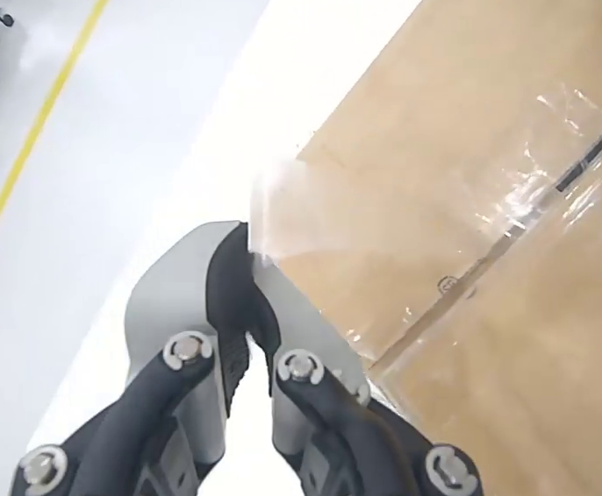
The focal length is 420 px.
(1) Pick the nearer of the spot at pixel [301, 452] and the spot at pixel [215, 94].
A) the spot at pixel [301, 452] B) the spot at pixel [215, 94]
Solution: A)
(2) How far are the spot at pixel [17, 30] and the spot at pixel [362, 105] from each other?
A) 26.864 m B) 6.187 m C) 12.892 m D) 2.969 m
Solution: D)
(3) What's the camera depth reading for the spot at pixel [362, 105]?
A) 0.118 m B) 0.243 m C) 0.497 m
Solution: B)
(4) Find the depth of the spot at pixel [538, 22].
A) 0.215 m B) 0.430 m C) 0.107 m
Solution: A)
